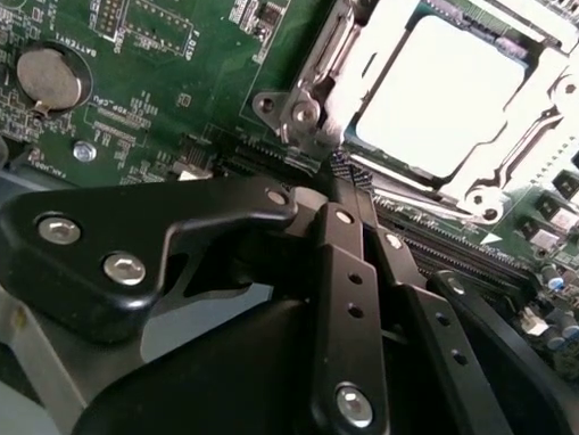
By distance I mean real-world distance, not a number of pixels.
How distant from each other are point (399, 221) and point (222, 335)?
114mm

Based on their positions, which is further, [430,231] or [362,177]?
[430,231]

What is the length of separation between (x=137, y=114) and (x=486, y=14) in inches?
4.57

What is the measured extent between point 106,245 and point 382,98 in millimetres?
98

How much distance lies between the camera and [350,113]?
145mm

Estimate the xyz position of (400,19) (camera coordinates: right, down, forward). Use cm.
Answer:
(3.2, -5.7, 12.8)

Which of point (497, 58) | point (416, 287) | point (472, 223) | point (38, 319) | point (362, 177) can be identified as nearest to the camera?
point (38, 319)

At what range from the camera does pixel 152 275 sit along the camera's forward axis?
74 mm

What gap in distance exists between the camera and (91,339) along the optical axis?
0.232 feet

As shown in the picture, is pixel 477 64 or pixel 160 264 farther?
pixel 477 64

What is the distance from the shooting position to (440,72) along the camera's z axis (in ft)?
0.440

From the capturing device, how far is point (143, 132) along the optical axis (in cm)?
16.1

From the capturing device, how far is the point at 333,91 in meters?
0.141

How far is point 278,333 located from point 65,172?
0.129 metres

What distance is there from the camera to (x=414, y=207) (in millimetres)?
171

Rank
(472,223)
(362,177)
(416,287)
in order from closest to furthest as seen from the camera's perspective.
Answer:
(416,287)
(362,177)
(472,223)

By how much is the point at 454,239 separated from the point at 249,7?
11.4cm

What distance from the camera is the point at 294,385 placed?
0.232 ft

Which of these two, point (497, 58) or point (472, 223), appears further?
point (472, 223)

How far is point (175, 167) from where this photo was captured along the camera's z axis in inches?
6.39

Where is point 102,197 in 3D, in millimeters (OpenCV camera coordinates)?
(-35, -4, 85)

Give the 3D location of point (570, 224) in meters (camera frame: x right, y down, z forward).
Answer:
(0.105, 0.003, 0.163)

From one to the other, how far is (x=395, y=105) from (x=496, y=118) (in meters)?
0.034
